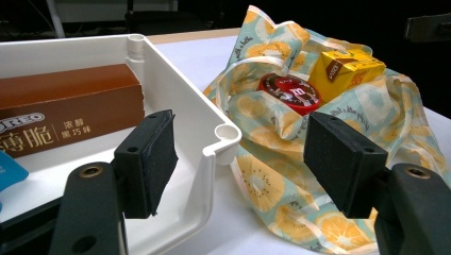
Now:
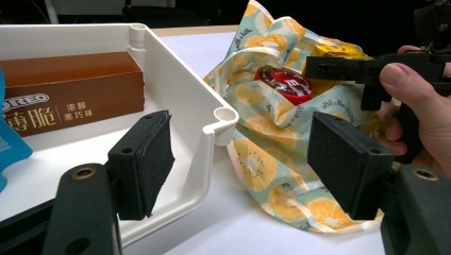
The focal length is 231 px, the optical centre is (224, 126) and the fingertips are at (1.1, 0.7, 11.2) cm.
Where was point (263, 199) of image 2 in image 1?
[269, 219]
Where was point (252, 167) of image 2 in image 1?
[257, 186]
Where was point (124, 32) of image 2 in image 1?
[122, 43]
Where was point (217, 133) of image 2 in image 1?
[218, 154]
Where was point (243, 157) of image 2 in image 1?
[247, 175]
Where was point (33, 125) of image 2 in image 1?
[30, 145]
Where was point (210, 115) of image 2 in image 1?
[210, 133]
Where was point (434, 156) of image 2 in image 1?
out of view
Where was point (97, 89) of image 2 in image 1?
[94, 105]
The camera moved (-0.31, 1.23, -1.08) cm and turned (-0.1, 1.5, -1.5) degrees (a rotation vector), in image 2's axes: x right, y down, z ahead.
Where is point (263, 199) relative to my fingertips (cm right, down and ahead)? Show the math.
Match in image 1: (269, 219)
Lens distortion: small
Without the rotation = (269, 219) rotated by (0.1, -1.5, 1.5) degrees = (260, 219)
Parallax in y = 219 - 199 = 20 px
Pixels from centre = 219 - 126 = 93 px
Depth = (focal length * move down - pixels from centre * move ahead) / parallax = (231 * 1.23 - 93 * (-1.08)) / 20 = (284.13 - (-100.44)) / 20 = 384.57 / 20 = 19.2 cm
Right of the camera = (x - centre x) * depth / focal length = (263 - 224) * 19.2 / 231 = 3.2 cm
Down from the camera = (y - centre y) * depth / focal length = (199 - 126) * 19.2 / 231 = 6.1 cm
Offset = (right, down, depth) - fingertips = (3.2, 6.1, 19.2) - (1.1, 0.7, 11.2) = (2.1, 5.4, 8.0) cm
Would the fingertips close on that exact spot? no
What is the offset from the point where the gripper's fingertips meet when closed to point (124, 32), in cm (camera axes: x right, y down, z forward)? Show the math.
Match in image 1: (122, 43)
Lens distortion: small
Without the rotation = (122, 43) rotated by (0.1, -1.5, 1.5) degrees = (117, 39)
Parallax in x = 117 - 124 = -7 px, too small to triangulate
Depth ≈ 26.2 cm
Right of the camera ≈ -11.4 cm
Down from the camera ≈ -10.8 cm
Offset = (right, down, depth) - fingertips = (-11.4, -10.8, 26.2) - (1.1, 0.7, 11.2) = (-12.5, -11.5, 15.0) cm
Would the fingertips close on that exact spot? no
